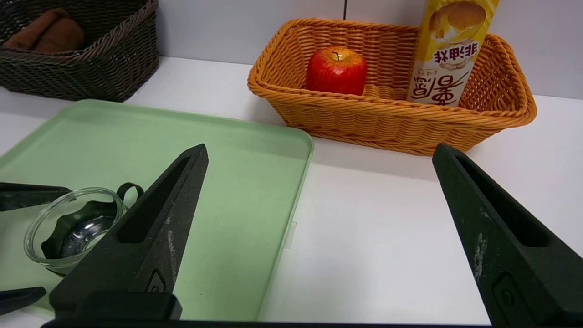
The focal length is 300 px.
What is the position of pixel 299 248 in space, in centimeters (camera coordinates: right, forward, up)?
(0.6, 29.4, -7.9)

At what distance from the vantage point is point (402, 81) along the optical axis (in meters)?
0.439

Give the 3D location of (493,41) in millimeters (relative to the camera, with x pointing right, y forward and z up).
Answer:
(253, 373, 161)

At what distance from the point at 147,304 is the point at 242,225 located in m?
0.253

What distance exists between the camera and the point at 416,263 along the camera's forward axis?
0.913 ft

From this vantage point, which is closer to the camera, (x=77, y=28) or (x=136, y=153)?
(x=136, y=153)

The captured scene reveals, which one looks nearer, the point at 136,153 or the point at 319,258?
the point at 319,258

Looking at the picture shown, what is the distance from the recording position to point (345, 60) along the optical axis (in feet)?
1.197

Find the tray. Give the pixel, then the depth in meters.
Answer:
(267, 176), 0.357 meters

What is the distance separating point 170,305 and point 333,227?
260 millimetres

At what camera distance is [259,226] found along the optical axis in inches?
12.17

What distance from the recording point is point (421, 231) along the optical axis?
303mm

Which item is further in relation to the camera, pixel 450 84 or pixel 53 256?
pixel 450 84

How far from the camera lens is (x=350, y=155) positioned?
386mm

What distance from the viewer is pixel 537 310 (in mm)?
68

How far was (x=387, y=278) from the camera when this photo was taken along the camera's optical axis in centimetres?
26.9

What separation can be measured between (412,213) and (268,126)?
214 mm

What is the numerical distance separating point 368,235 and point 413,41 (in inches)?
11.10
